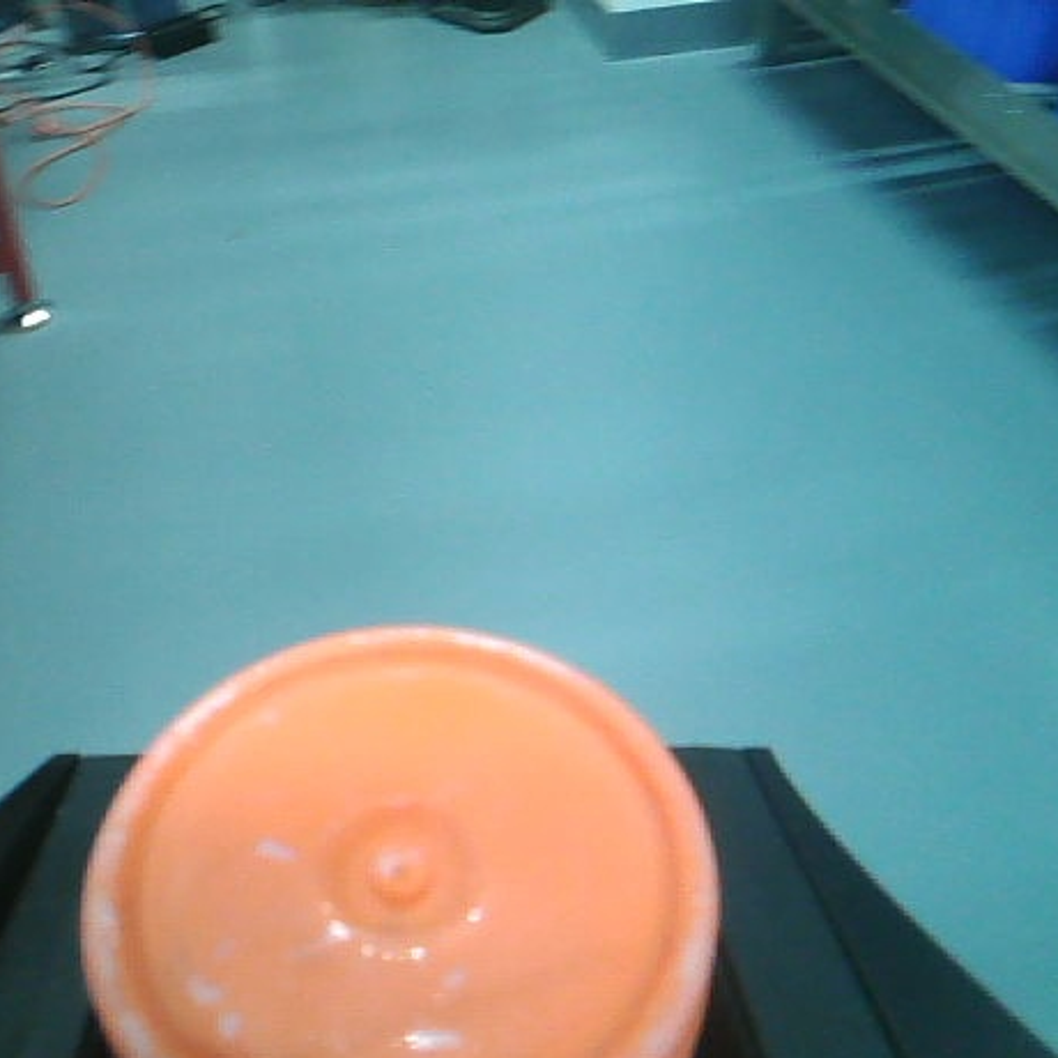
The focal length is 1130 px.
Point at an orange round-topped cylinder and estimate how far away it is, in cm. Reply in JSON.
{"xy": [405, 872], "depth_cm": 9.8}
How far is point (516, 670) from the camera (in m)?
0.112
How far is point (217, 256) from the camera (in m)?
2.264
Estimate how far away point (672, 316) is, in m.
1.992
